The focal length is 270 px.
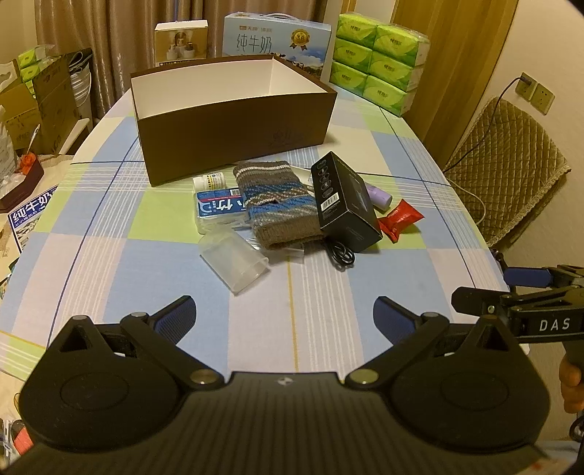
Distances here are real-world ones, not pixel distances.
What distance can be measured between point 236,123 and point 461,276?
423mm

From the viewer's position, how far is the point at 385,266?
0.355 meters

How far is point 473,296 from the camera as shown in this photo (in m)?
0.151

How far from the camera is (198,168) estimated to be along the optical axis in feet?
1.358

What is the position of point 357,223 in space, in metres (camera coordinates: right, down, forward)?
(0.085, -0.010, 0.316)

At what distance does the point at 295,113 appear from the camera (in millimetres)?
429

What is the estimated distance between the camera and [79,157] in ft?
1.346

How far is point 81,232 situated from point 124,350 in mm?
335

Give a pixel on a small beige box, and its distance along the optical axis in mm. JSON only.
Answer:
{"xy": [181, 40], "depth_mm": 498}

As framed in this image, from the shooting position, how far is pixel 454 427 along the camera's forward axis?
0.036 m

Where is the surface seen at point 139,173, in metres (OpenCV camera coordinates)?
(-0.245, -0.099, 0.405)

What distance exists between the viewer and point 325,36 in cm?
53.6

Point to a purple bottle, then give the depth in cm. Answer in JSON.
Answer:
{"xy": [380, 196], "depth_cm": 41.1}

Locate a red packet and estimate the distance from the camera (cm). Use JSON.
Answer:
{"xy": [400, 219], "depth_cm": 38.1}

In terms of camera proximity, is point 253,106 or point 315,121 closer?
point 253,106

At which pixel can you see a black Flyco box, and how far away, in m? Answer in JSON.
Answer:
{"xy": [345, 203], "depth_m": 0.307}

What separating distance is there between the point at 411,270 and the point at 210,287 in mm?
271

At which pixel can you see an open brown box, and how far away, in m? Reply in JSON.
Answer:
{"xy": [237, 143], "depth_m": 0.418}

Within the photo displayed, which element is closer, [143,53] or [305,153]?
[305,153]

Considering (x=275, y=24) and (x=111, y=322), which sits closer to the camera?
(x=111, y=322)

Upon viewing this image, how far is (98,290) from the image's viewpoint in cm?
26.6

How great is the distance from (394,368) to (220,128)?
39.1 centimetres

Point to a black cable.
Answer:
[341, 256]
